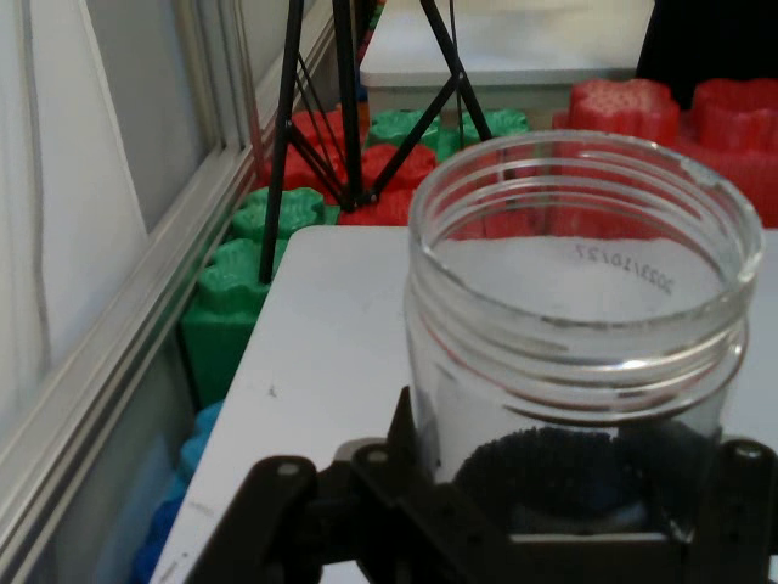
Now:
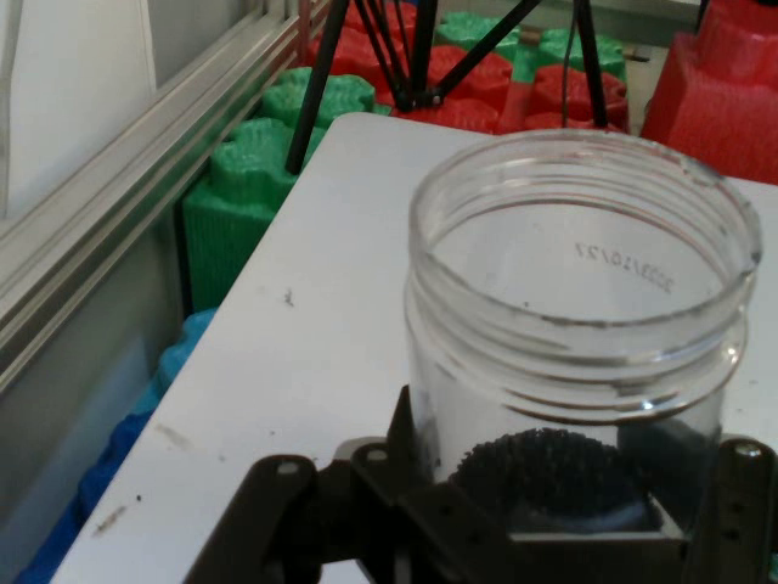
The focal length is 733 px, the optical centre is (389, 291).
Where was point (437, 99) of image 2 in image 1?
[373, 197]
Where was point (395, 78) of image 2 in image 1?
[335, 186]
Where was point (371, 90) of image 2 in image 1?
[320, 198]
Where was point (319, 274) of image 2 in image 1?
[293, 368]
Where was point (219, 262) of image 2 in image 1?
[218, 363]
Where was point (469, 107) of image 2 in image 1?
[402, 197]
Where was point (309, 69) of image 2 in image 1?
[266, 189]
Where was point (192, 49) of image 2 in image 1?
[169, 193]
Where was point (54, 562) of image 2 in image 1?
out of view
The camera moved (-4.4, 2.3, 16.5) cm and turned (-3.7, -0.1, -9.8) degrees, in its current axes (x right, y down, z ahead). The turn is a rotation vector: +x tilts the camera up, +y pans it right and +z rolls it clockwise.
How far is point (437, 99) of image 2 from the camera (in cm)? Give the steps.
In image 1: (373, 197)
Lens distortion: small
Without the rotation = (373, 197) rotated by (3.7, 0.1, 9.8) degrees = (395, 147)
Disparity in y = 147 - 99 = 48 px
Pixels from centre = 147 - 291 = -144 px
Depth = (focal length * move down - pixels from centre * move ahead) / disparity = (733 * 2.3 - (-144) * 16.5) / 48 = (1685.9 - (-2376)) / 48 = 4061.9 / 48 = 84.6 cm
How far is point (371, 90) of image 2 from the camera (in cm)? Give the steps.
In image 1: (320, 198)
Lens distortion: small
Without the rotation = (320, 198) rotated by (3.7, 0.1, 9.8) degrees = (342, 139)
Disparity in y = 139 - 90 = 49 px
Pixels from centre = 139 - 291 = -152 px
Depth = (focal length * move down - pixels from centre * move ahead) / disparity = (733 * 2.3 - (-152) * 16.5) / 49 = (1685.9 - (-2508)) / 49 = 4193.9 / 49 = 85.6 cm
